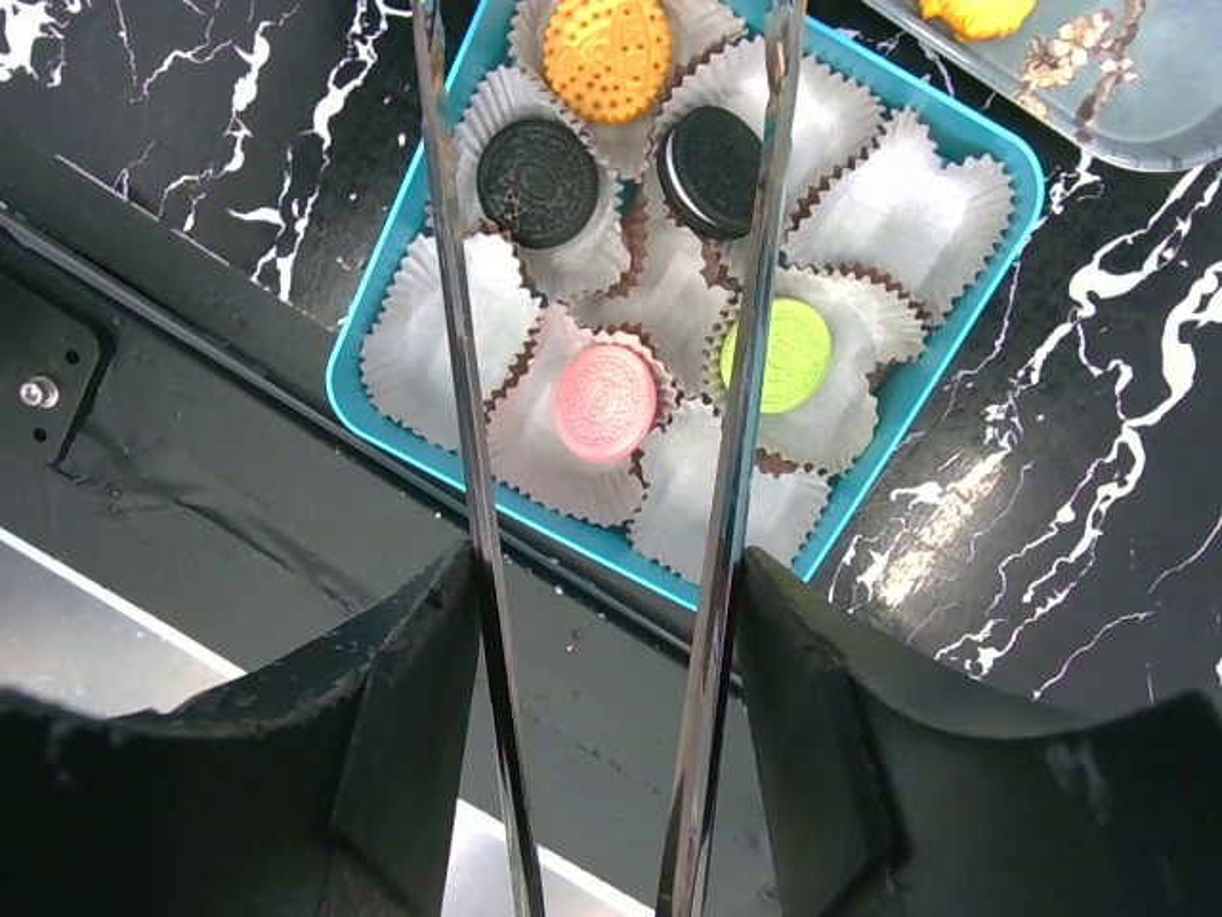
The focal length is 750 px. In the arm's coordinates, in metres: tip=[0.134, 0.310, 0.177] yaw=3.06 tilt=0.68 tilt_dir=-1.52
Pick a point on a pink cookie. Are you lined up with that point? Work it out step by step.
Pink cookie: pixel (604, 402)
Spot straight below the gripper: (654, 445)
Gap right in the picture ≈ -0.019 m
Gap up in the picture ≈ 0.016 m
Picture right, in the arm's axes = (cos(yaw), sin(yaw)) = (cos(3.06), sin(3.06)) = (-0.997, 0.082)
Picture up, in the arm's axes = (-sin(yaw), cos(yaw)) = (-0.082, -0.997)
Move = gap right · picture right + gap up · picture up = -0.019 · (-0.997, 0.082) + 0.016 · (-0.082, -0.997) = (0.018, -0.018) m
New position = tip + move = (0.134, 0.310) + (0.018, -0.018) = (0.152, 0.292) m
Length of the move = √(0.018² + (-0.018)²) = 0.025 m
Lined up (within 0.02 m)? 0.025 ≥ 0.02, so no
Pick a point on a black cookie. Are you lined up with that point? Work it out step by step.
Black cookie: pixel (537, 176)
Spot straight below the gripper: (654, 445)
Gap right in the picture ≈ -0.043 m
Gap up in the picture ≈ 0.099 m
Picture right, in the arm's axes = (cos(yaw), sin(yaw)) = (cos(3.06), sin(3.06)) = (-0.997, 0.082)
Picture up, in the arm's axes = (-sin(yaw), cos(yaw)) = (-0.082, -0.997)
Move = gap right · picture right + gap up · picture up = -0.043 · (-0.997, 0.082) + 0.099 · (-0.082, -0.997) = (0.035, -0.102) m
New position = tip + move = (0.134, 0.310) + (0.035, -0.102) = (0.169, 0.208) m
Length of the move = √(0.035² + (-0.102)²) = 0.108 m
Lined up (within 0.02 m)? 0.108 ≥ 0.02, so no
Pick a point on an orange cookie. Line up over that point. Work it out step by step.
Orange cookie: pixel (608, 48)
Spot straight below the gripper: (654, 445)
Gap right in the picture ≈ -0.016 m
Gap up in the picture ≈ 0.140 m
Picture right, in the arm's axes = (cos(yaw), sin(yaw)) = (cos(3.06), sin(3.06)) = (-0.997, 0.082)
Picture up, in the arm's axes = (-sin(yaw), cos(yaw)) = (-0.082, -0.997)
Move = gap right · picture right + gap up · picture up = -0.016 · (-0.997, 0.082) + 0.140 · (-0.082, -0.997) = (0.004, -0.141) m
New position = tip + move = (0.134, 0.310) + (0.004, -0.141) = (0.138, 0.169) m
Length of the move = √(0.004² + (-0.141)²) = 0.141 m
Lined up before the move (within 0.02 m)? 0.141 ≥ 0.02, so no
